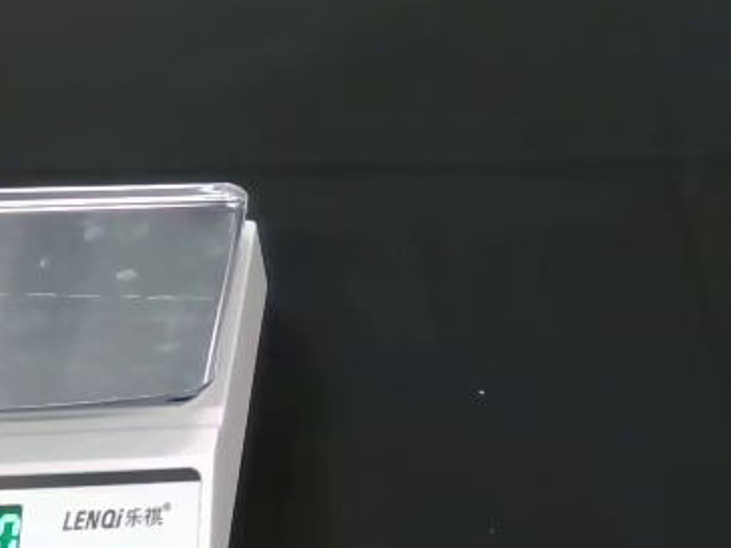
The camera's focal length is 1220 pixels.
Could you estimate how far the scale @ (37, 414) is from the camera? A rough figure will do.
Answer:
Its depth is about 0.59 m.
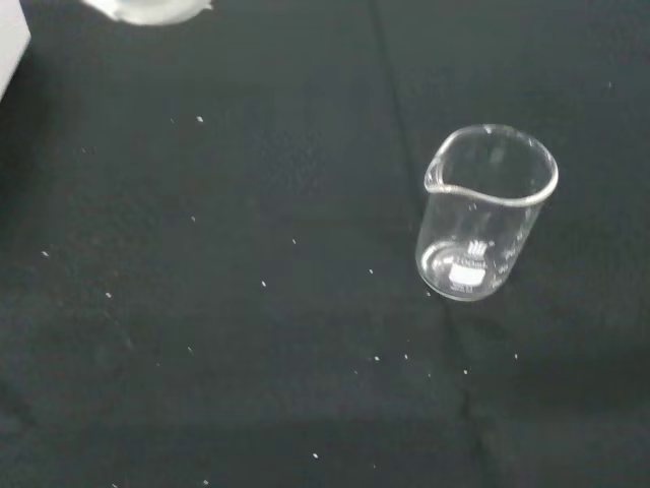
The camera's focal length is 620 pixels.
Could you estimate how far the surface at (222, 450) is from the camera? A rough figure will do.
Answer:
Its depth is about 0.27 m.
